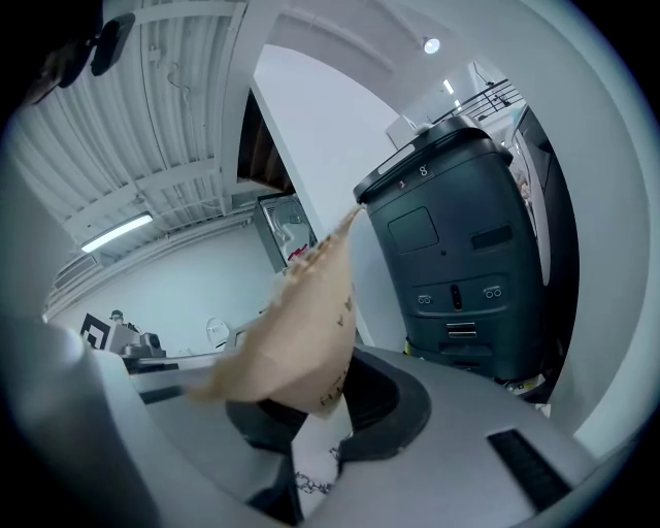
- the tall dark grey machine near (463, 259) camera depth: 373 mm.
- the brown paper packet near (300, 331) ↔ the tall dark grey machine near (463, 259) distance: 509 mm.
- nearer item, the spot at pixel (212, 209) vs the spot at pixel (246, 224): The spot at pixel (212, 209).
